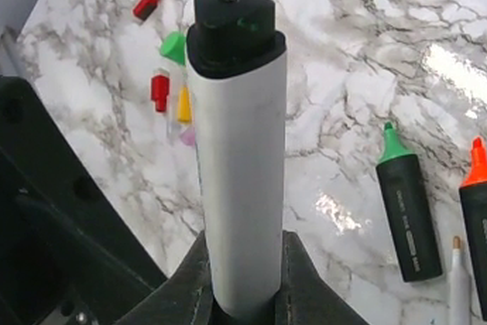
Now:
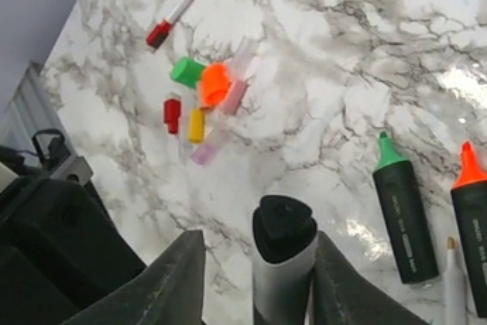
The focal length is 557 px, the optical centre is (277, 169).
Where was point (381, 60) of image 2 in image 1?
[388, 46]
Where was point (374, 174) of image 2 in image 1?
[377, 167]
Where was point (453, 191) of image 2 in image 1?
[462, 189]
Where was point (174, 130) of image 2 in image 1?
[162, 108]
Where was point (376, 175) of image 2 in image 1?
[379, 168]
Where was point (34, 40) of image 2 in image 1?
[10, 4]
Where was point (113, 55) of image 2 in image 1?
[96, 25]
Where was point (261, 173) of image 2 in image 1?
hidden
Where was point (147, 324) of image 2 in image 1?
on the gripper
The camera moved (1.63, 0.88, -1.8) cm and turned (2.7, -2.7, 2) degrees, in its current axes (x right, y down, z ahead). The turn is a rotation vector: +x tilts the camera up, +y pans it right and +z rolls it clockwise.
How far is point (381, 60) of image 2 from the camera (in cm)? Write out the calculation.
Same point in image 1: (388, 46)
Lens distortion: small
With the camera's turn undone = (388, 46) rotated by (-2.7, 2.7, -2) degrees = (410, 68)
Parallax in x = 410 − 381 = 29 px
Pixels from centre = 410 − 277 = 133 px
Depth = (focal length × move right − pixels from centre × move ahead) ÷ parallax = (557 × 1.63 − 133 × (-1.8)) ÷ 29 = (907.91 − (-239.4)) ÷ 29 = 1147.31 ÷ 29 = 39.6 cm
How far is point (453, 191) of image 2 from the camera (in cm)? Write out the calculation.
Same point in image 1: (462, 189)
Lens distortion: small
With the camera's turn undone = (462, 189) rotated by (-2.7, 2.7, -2) degrees = (493, 209)
Parallax in x = 493 − 453 = 40 px
Pixels from centre = 493 − 277 = 216 px
Depth = (focal length × move right − pixels from centre × move ahead) ÷ parallax = (557 × 1.63 − 216 × (-1.8)) ÷ 40 = (907.91 − (-388.8)) ÷ 40 = 1296.71 ÷ 40 = 32.4 cm
